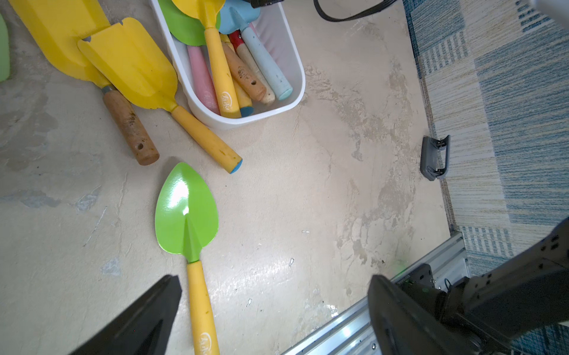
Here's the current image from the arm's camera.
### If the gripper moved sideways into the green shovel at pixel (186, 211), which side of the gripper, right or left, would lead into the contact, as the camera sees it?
Left

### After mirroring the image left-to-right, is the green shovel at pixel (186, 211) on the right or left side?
Right

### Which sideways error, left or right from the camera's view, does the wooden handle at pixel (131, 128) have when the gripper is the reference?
Left

